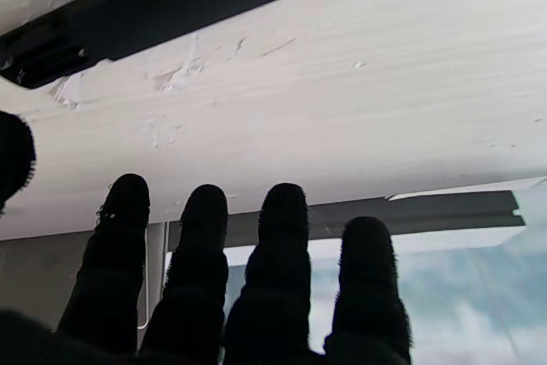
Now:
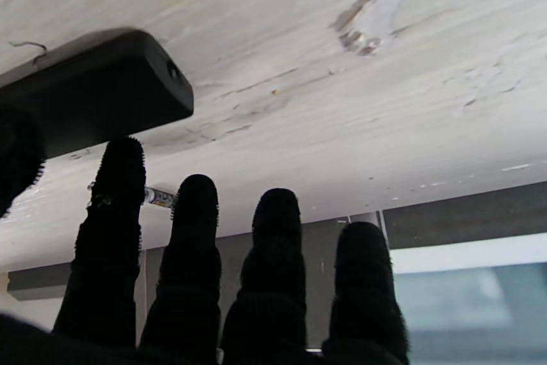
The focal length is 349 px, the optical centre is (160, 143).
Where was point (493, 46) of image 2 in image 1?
[134, 120]
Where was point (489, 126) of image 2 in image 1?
[175, 165]
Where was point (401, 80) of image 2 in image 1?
[99, 129]
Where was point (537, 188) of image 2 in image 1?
[254, 218]
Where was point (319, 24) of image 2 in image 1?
[33, 94]
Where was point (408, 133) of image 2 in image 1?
[128, 162]
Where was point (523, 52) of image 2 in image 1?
[153, 126]
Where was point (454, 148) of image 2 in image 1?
[167, 177]
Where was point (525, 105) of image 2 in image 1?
[183, 155]
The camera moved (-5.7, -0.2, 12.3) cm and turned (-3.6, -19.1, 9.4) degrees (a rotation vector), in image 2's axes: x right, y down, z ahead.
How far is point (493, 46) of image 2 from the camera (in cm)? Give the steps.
Match in image 1: (134, 120)
Lens distortion: too large to triangulate
Depth by eye: about 12.1 cm
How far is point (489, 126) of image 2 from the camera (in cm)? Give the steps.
Match in image 1: (175, 165)
Lens distortion: small
With the camera's turn undone = (175, 165) rotated by (3.6, 19.1, -9.4) degrees = (299, 131)
Shift in x = 299 - 489 = -190 px
Pixels from centre = 299 - 160 = 139 px
Depth = (focal length * move right - pixels from centre * move ahead) / shift = (349 * (-5.7) - 139 * 12.3) / (-190) = (-1989.3 - 1709.7) / (-190) = -3699 / (-190) = 19.5 cm
